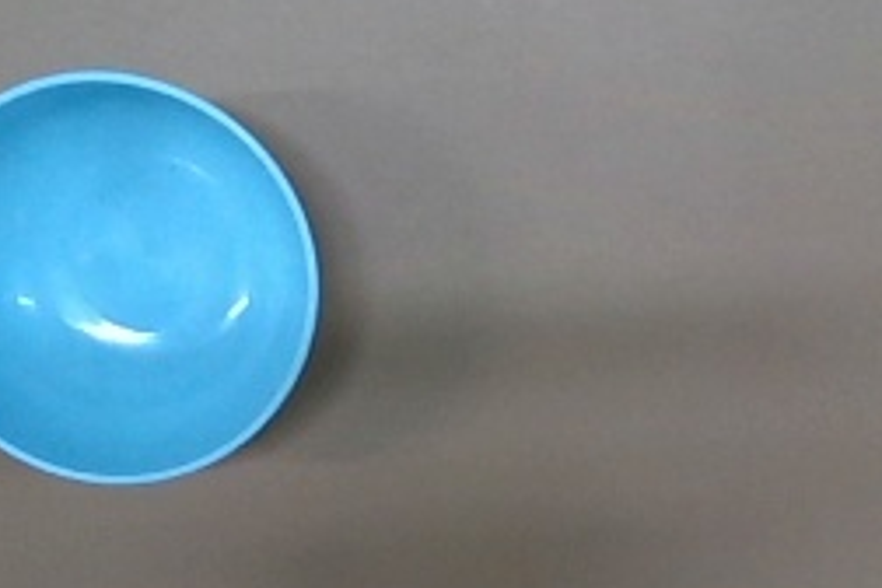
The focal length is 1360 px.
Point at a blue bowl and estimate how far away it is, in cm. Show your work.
Location: (106, 243)
Endpoints: (108, 71), (108, 481)
Size in the image = 481 - 71 = 410 px
Physical size ≈ 13.4 cm
Depth = focal length * physical size / size in the image = 1360 * 13.4 / 410 = 44.4 cm
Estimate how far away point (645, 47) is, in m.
0.472
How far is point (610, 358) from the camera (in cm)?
49.9
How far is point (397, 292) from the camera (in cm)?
49.2
